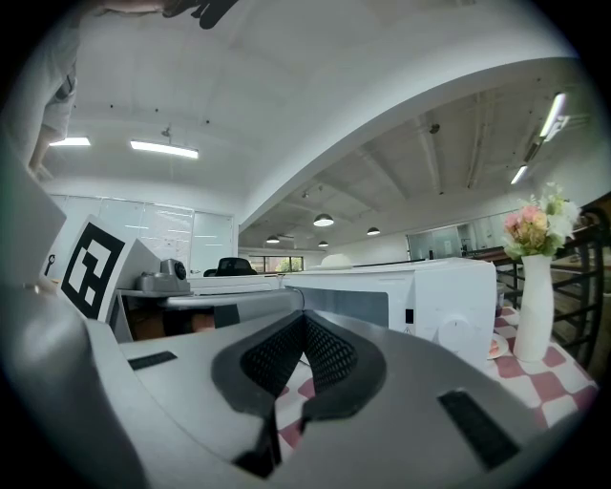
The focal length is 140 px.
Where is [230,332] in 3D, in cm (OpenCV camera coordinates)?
(-4.3, 5.1, 6.7)

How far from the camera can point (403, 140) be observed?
220.2cm

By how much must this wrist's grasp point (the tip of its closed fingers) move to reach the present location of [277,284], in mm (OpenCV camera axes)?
(-76, 63, 281)

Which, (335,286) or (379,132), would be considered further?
(379,132)

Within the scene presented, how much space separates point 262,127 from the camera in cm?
213.5

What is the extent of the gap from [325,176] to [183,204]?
348.9 cm

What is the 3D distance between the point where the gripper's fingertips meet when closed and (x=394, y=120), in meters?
1.508

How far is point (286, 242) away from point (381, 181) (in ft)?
13.259

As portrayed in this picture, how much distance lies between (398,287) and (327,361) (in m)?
0.164

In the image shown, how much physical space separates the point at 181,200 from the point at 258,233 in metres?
3.106

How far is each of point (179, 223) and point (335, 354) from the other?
3.906m

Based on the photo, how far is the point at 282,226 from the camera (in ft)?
18.801

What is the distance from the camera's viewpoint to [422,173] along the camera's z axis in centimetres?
293.3

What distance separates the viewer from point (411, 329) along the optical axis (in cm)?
16.0

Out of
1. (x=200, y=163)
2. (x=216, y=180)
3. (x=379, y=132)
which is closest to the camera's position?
(x=379, y=132)

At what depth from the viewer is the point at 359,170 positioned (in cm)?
320.4

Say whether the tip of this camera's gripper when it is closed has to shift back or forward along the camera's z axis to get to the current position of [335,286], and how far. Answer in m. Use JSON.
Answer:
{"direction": "forward", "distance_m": 0.164}

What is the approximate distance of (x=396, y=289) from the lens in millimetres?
187

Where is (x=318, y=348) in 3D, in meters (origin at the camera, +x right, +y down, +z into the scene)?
(0.007, 0.070, 0.083)

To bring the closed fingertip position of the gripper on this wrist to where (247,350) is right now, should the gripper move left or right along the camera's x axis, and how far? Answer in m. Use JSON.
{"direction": "left", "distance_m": 0.020}

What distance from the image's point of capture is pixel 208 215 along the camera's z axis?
3.012 meters

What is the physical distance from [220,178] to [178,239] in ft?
5.875

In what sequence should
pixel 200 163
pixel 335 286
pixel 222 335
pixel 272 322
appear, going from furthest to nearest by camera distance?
pixel 200 163, pixel 335 286, pixel 272 322, pixel 222 335

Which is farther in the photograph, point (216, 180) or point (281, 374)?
point (216, 180)

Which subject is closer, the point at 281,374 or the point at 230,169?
the point at 281,374

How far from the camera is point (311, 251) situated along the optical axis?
5.714 m

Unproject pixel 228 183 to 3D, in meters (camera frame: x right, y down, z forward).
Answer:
(-1.993, -1.491, 3.262)
